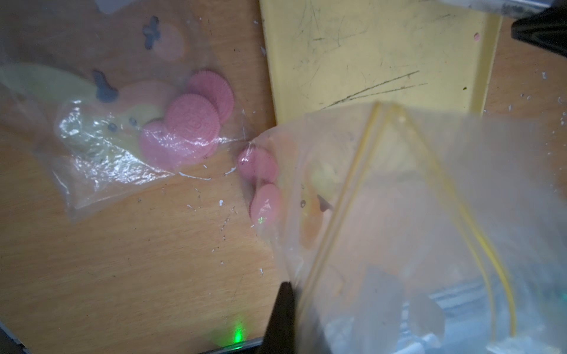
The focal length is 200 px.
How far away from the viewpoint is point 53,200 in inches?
7.47

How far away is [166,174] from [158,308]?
0.173 m

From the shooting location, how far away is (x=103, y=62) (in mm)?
162

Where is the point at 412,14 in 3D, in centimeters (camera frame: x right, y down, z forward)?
(11.5, -14.3, 18.4)

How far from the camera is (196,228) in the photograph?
0.741ft

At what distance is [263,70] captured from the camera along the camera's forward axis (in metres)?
0.182

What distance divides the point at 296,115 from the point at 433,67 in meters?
0.149

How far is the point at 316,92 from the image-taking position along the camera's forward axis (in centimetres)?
19.4

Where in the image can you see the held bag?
(398,190)

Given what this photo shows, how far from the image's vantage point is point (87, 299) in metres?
0.232

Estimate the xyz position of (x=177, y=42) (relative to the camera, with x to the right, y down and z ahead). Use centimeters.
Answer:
(-9.4, -10.6, 16.6)

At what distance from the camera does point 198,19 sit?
0.535 feet

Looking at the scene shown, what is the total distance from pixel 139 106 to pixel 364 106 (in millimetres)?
213

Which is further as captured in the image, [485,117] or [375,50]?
[485,117]

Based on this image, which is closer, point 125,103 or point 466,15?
point 125,103

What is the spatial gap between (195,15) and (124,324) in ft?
1.116

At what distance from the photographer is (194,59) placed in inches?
6.75

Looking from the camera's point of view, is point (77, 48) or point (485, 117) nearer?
point (77, 48)
